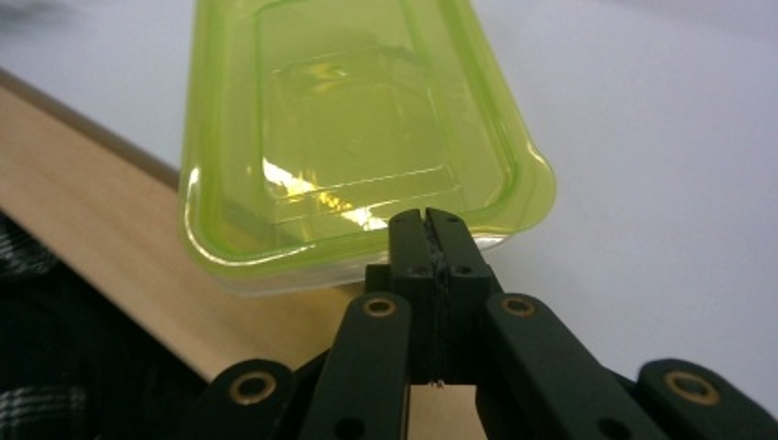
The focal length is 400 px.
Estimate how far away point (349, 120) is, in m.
0.20
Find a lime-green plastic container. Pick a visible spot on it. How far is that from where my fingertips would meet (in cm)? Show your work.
Where the fingertips would meet: pixel (419, 242), depth ≈ 11.2 cm
Lime-green plastic container: pixel (355, 125), depth ≈ 19.5 cm
Ahead = object depth − fingertip depth = 19.5 − 11.2 = 8.3 cm
Right of the fingertips ≈ -2.5 cm
Down from the fingertips ≈ -5.3 cm
Straight-line distance = √(ahead² + right² + down²) = √(8.3² + (-2.5)² + (-5.3)²) = 10.2 cm
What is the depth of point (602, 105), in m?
0.19
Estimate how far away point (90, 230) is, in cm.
20.6
